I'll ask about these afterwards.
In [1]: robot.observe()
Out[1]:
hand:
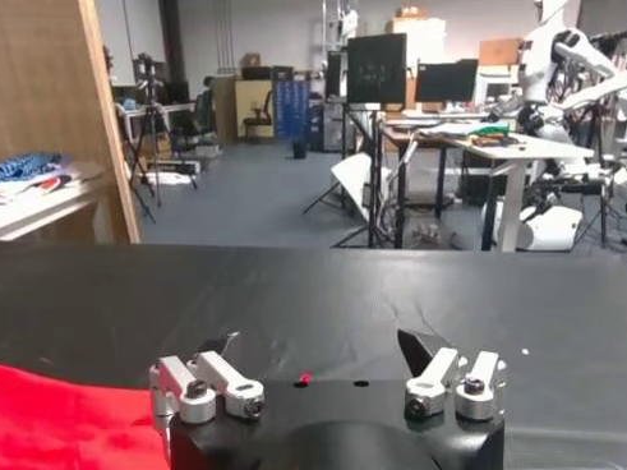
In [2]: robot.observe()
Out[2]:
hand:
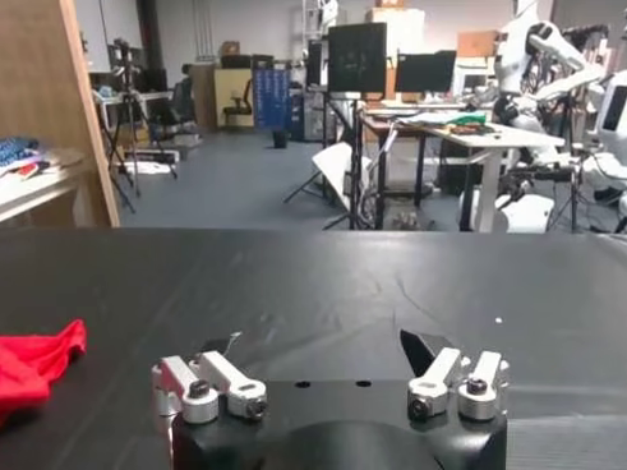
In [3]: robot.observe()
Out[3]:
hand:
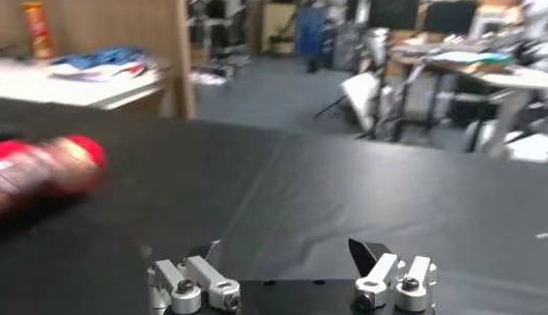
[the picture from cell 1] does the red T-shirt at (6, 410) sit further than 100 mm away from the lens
yes
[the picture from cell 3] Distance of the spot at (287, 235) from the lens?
The spot at (287, 235) sits about 373 mm away.
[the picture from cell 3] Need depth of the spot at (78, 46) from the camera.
Estimated at 1502 mm.
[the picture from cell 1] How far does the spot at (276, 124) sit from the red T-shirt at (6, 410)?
I'd say 7179 mm.
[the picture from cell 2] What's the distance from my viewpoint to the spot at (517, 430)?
Maybe 297 mm.
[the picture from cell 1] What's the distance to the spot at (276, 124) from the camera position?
Depth: 7188 mm.
